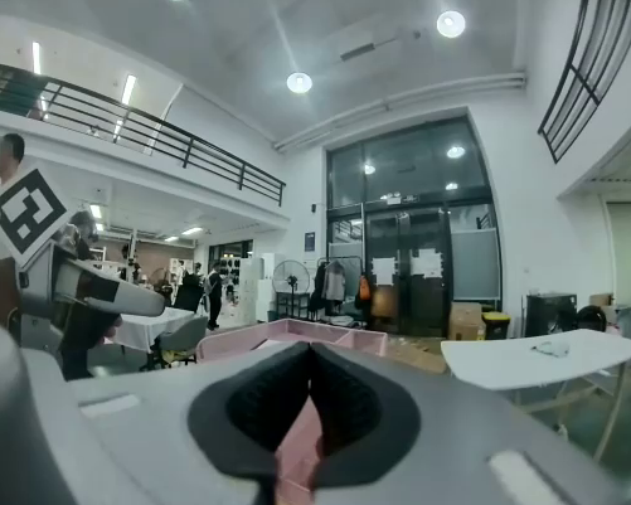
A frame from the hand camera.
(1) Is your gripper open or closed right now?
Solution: My gripper looks nearly closed, with only a narrow gap between its fingers.
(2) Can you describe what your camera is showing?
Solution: Dark gripper fingers point toward a pink container in a high-ceilinged room with white tables, a clothes rack, tall glass doors and a railed upper level.
(3) How far away from the viewer does the spot at x=193, y=122 sit? Tell me briefly.
Solution: 3.00 metres.
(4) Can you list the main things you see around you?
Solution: Pink container, white tables, chair, fan, clothes rack, cardboard boxes, glass doors, people
(5) Given the spot at x=213, y=116 and the spot at x=329, y=334, return the one closer to the camera. Tell me briefly.
Solution: Closer: the spot at x=329, y=334
(6) Find out if the spot at x=306, y=281 is farther than 7 metres from the camera
Write 1 for yes and 0 for no.
Solution: 0
(7) Depth-wise, which is further back, the spot at x=457, y=212 or the spot at x=331, y=137? Answer in a sentence.
Solution: That would be the spot at x=331, y=137.
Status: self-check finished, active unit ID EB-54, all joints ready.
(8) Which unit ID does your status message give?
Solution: EB-54
